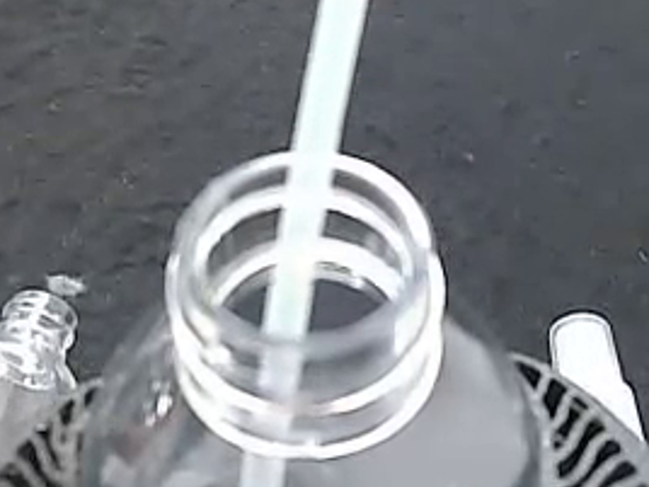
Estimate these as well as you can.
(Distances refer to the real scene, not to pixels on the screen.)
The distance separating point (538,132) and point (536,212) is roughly 39 millimetres.
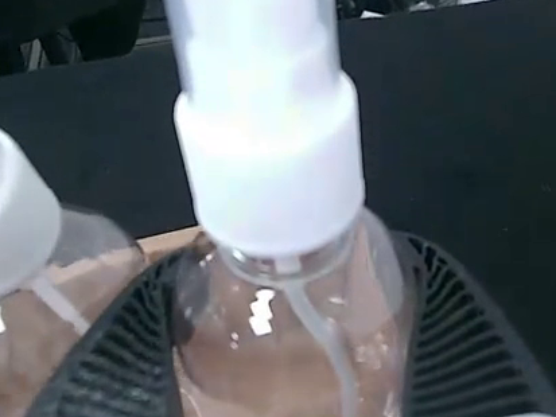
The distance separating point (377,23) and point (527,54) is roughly 73 millimetres.
